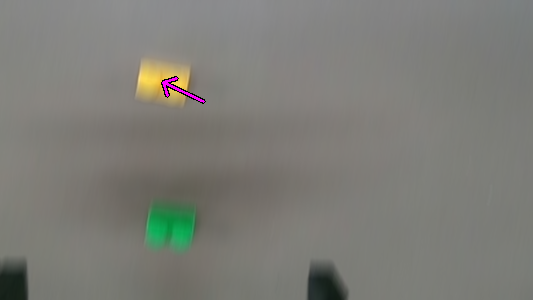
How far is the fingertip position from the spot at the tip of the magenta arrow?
440 millimetres.
